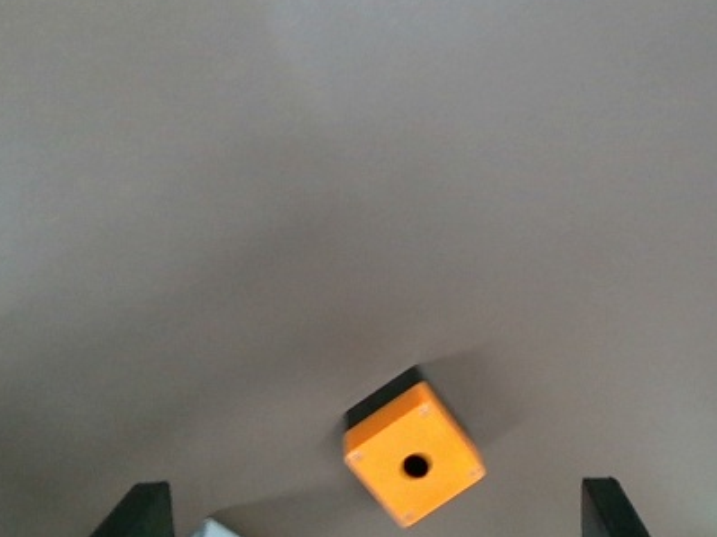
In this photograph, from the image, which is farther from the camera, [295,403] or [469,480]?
[295,403]

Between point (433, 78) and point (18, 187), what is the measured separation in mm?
296

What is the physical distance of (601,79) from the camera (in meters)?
0.48

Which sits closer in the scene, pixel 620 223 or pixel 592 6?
pixel 592 6

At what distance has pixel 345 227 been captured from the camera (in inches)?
20.14

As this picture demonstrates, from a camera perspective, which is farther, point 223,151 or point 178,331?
point 178,331

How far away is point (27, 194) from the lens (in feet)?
1.64

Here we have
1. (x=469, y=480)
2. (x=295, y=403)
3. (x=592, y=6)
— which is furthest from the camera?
(x=295, y=403)

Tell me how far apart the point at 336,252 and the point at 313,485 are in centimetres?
19.8

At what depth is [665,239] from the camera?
1.709 feet

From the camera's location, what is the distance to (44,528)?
57.9 centimetres

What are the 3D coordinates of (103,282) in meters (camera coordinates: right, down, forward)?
(-0.182, 0.010, 0.519)

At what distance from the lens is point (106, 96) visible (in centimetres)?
47.9

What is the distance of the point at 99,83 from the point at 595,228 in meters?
0.37

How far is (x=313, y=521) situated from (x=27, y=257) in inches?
11.87

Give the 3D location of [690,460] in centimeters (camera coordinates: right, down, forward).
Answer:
(28.8, 16.7, 58.3)

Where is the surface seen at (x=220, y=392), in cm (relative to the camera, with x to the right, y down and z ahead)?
(-10.5, 9.4, 54.9)

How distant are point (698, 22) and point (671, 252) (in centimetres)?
17.3

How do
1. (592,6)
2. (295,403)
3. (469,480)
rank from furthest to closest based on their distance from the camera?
1. (295,403)
2. (469,480)
3. (592,6)

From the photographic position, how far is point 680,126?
49.4cm

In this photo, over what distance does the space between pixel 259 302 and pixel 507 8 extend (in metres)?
0.28

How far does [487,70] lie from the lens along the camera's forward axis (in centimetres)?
47.9

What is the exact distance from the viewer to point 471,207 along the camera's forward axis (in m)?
0.51
